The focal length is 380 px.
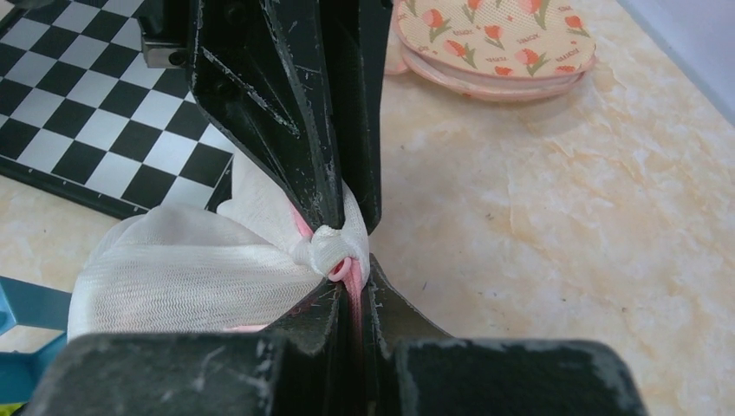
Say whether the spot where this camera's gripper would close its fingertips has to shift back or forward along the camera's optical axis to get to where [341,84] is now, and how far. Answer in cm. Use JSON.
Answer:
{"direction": "back", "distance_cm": 2.3}

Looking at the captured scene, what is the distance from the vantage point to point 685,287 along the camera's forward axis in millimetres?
300

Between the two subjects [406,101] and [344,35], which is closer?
[344,35]

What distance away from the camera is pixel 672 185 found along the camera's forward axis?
0.334m

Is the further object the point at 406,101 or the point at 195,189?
the point at 406,101

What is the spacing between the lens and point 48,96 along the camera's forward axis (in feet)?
1.138

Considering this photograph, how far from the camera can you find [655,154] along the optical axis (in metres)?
0.346

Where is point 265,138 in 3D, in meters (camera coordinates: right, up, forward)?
(-0.038, 0.027, 0.138)

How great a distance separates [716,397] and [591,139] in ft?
0.729

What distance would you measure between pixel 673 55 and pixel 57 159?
2.064 ft

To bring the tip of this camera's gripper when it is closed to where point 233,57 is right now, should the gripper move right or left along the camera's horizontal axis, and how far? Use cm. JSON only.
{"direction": "left", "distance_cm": 4.4}

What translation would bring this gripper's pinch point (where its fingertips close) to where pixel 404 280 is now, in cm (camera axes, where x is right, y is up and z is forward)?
(3.3, -3.6, 15.4)

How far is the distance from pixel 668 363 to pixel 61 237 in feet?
1.638

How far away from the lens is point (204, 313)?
0.148m

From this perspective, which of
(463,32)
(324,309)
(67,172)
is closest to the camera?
(324,309)

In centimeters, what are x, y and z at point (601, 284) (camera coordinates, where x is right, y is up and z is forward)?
(19.0, -6.0, 30.1)

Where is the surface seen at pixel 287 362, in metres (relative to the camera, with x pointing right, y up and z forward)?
(-0.007, -0.014, 0.034)

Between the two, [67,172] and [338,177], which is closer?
[338,177]

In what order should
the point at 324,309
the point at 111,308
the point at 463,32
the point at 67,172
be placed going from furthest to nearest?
the point at 463,32 > the point at 67,172 > the point at 111,308 > the point at 324,309

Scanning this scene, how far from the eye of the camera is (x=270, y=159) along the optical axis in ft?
0.454

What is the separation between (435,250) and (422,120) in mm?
129

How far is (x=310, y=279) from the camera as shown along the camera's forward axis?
153mm

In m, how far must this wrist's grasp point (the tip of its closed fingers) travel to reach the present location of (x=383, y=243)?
0.167

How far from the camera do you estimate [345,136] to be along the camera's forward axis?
0.426ft

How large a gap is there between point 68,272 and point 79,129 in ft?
0.419

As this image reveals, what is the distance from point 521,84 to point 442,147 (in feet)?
0.279

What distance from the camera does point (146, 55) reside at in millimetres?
135
